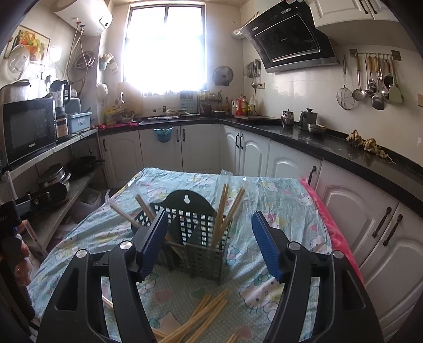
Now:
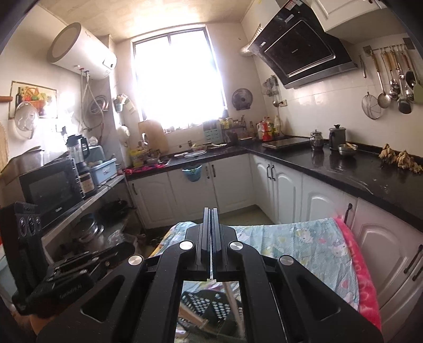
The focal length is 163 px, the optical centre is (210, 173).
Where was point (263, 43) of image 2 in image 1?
[256, 27]
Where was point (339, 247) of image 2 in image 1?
[304, 199]
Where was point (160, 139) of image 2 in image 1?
[136, 102]
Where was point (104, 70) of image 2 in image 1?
[98, 27]
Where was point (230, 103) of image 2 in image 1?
[210, 78]
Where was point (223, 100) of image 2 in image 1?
[204, 74]
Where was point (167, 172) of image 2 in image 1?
[139, 130]
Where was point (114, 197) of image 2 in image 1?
[83, 154]
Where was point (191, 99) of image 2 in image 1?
[173, 68]
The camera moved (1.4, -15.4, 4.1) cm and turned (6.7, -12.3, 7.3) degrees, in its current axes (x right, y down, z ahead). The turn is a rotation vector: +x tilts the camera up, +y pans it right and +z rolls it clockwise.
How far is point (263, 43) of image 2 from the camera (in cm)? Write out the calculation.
In image 1: (256, 27)
Lens distortion: too large to triangulate
Depth by eye ≈ 100.2 cm
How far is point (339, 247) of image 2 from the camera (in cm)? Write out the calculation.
In image 1: (304, 199)
Lens distortion: too large to triangulate
Depth by eye ≈ 37.4 cm
